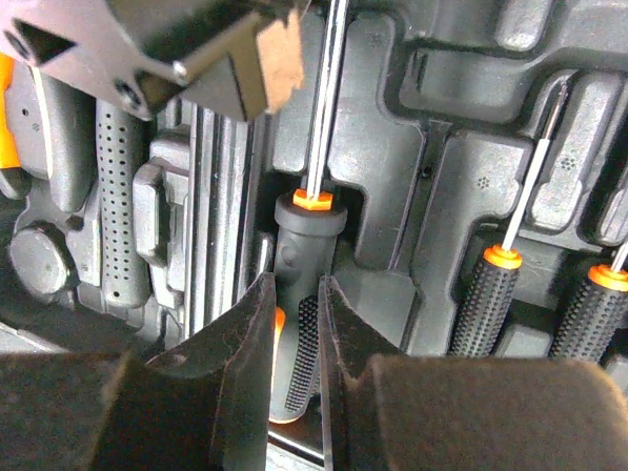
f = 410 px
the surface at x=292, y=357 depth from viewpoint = 154 mm.
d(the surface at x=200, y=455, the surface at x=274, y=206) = 103 mm.
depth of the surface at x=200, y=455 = 55 mm.
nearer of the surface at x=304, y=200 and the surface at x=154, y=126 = The surface at x=304, y=200.
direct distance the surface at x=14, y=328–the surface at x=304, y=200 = 177 mm.
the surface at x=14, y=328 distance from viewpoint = 209 mm.
